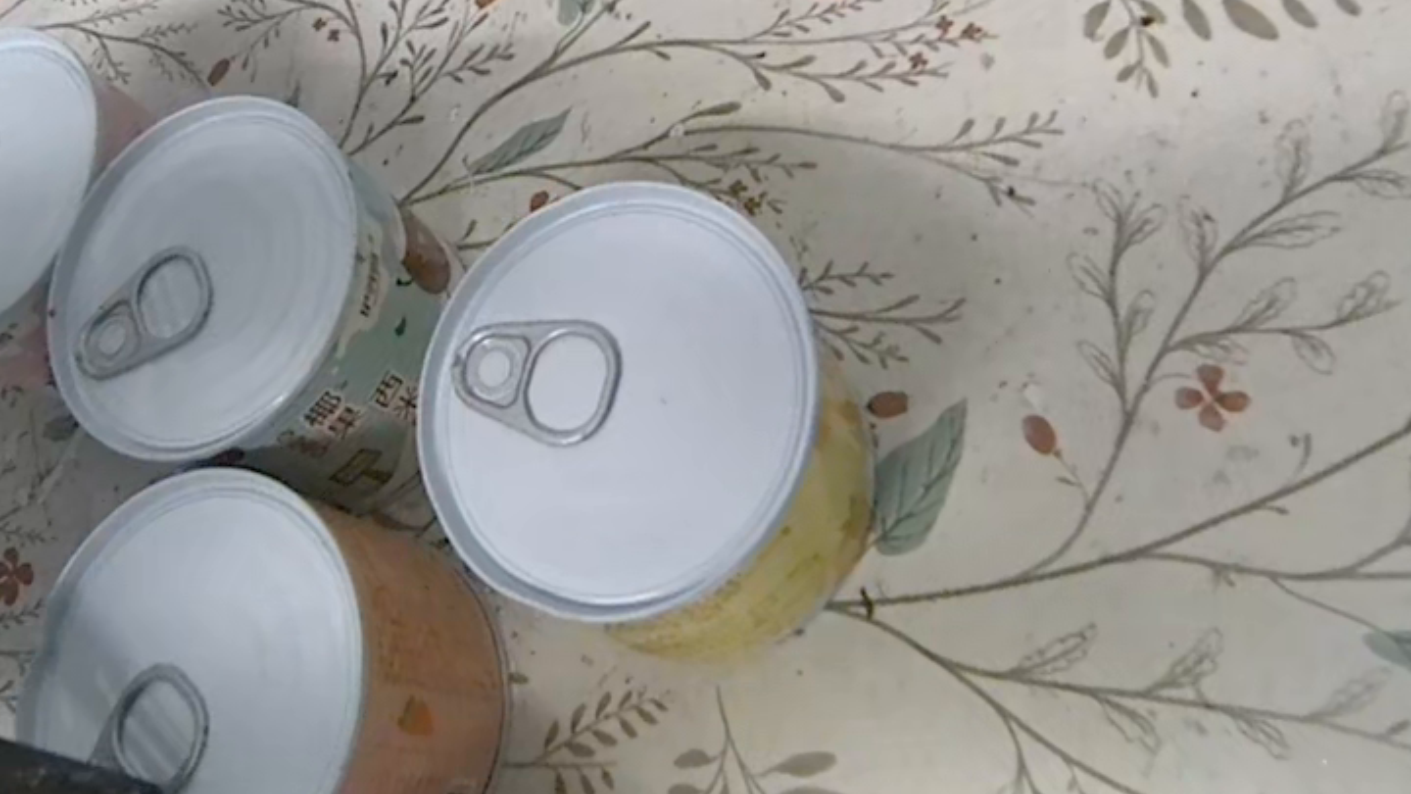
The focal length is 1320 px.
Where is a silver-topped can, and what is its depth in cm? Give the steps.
Position in the image: (251, 285)
Edge pixels: (213, 455), (290, 109)
Span in pixels = √((290 - 213)² + (455 - 109)²) = 354 px
True span ≈ 7.0 cm
Distance from the camera = focal length · true span / span in pixels = 1320 · 7.0 / 354 = 26.1 cm
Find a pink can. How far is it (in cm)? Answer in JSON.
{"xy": [4, 130], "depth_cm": 31.2}
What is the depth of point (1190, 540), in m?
0.25
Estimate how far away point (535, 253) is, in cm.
25.0
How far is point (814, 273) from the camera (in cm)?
29.5
